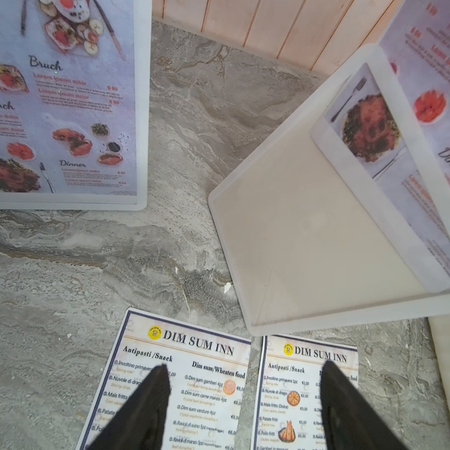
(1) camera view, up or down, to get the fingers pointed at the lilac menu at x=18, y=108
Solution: Up
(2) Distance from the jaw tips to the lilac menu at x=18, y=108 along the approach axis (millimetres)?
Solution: Approximately 127 mm
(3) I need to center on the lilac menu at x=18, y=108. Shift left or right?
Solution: Left
